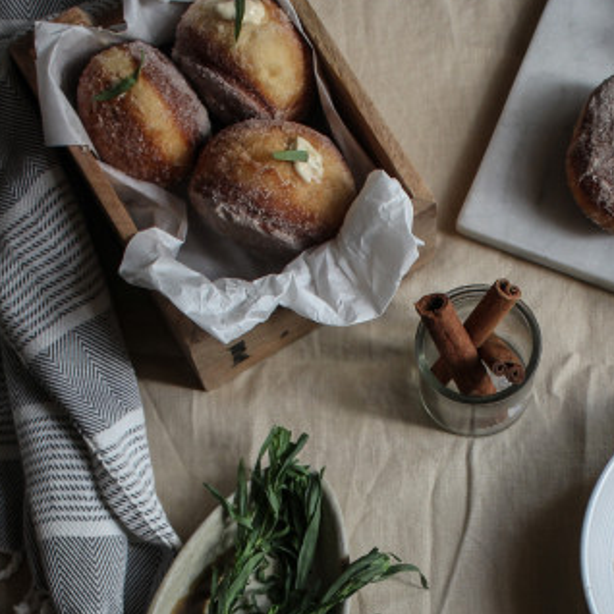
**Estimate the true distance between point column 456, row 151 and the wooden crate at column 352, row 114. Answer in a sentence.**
Taking depth into account, point column 456, row 151 and the wooden crate at column 352, row 114 are 9.3 cm apart.

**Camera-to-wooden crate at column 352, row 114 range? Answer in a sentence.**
The wooden crate at column 352, row 114 lies at roughly 90.0 cm from the camera.

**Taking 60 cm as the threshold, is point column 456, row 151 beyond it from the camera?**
Yep.

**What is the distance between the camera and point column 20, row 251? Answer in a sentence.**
Looking through the camera, point column 20, row 251 is about 91.9 cm away.

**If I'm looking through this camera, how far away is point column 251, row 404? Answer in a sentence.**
Looking through the camera, point column 251, row 404 is about 96.1 cm away.

